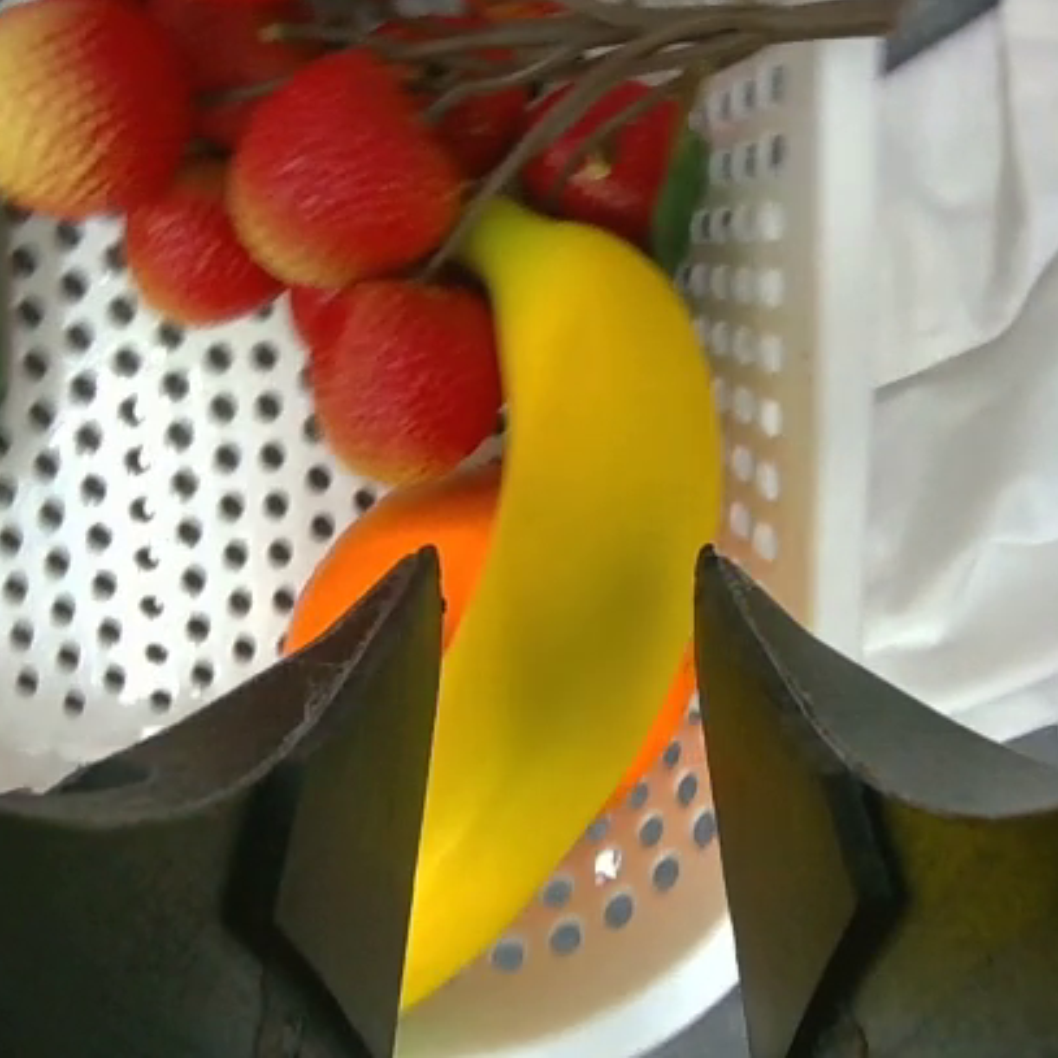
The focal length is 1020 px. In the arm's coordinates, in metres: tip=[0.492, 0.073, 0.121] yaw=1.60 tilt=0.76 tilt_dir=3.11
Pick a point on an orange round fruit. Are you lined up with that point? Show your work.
Orange round fruit: at (68, 97)
Spot straight below the gripper: (563, 560)
Offset right in the image: about -0.079 m
Offset up in the image: about 0.075 m
Image right, in the arm's axes = (cos(yaw), sin(yaw)) = (cos(1.60), sin(1.60)) = (-0.029, 1.000)
Image up, in the arm's axes = (-sin(yaw), cos(yaw)) = (-1.000, -0.029)
Move = offset right * image right + offset up * image up = -0.079 * (-0.029, 1.000) + 0.075 * (-1.000, -0.029) = (-0.073, -0.081) m
Target = tip + move = (0.492, 0.073) + (-0.073, -0.081) = (0.419, -0.008) m
Length of the move = sqrt((-0.073)^2 + (-0.081)^2) = 0.109 m
Lined up (within 0.02 m)? 0.109 >= 0.02, so no
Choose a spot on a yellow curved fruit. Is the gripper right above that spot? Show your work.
Yellow curved fruit: at (565, 656)
Spot straight below the gripper: (563, 560)
Offset right in the image: about 0.000 m
Offset up in the image: about -0.015 m
Image right, in the arm's axes = (cos(yaw), sin(yaw)) = (cos(1.60), sin(1.60)) = (-0.029, 1.000)
Image up, in the arm's axes = (-sin(yaw), cos(yaw)) = (-1.000, -0.029)
Move = offset right * image right + offset up * image up = 0.000 * (-0.029, 1.000) + (-0.015) * (-1.000, -0.029) = (0.015, 0.000) m
Target = tip + move = (0.492, 0.073) + (0.015, 0.000) = (0.507, 0.073) m
Length of the move = sqrt(0.015^2 + 0.000^2) = 0.015 m
Lined up (within 0.02 m)? 0.015 < 0.02, so yes
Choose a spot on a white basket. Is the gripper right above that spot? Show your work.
White basket: at (154, 505)
Spot straight below the gripper: (563, 560)
Offset right in the image: about -0.094 m
Offset up in the image: about -0.004 m
Image right, in the arm's axes = (cos(yaw), sin(yaw)) = (cos(1.60), sin(1.60)) = (-0.029, 1.000)
Image up, in the arm's axes = (-sin(yaw), cos(yaw)) = (-1.000, -0.029)
Move = offset right * image right + offset up * image up = -0.094 * (-0.029, 1.000) + (-0.004) * (-1.000, -0.029) = (0.007, -0.094) m
Target = tip + move = (0.492, 0.073) + (0.007, -0.094) = (0.499, -0.021) m
Length of the move = sqrt(0.007^2 + (-0.094)^2) = 0.094 m
Lined up (within 0.02 m)? 0.094 >= 0.02, so no
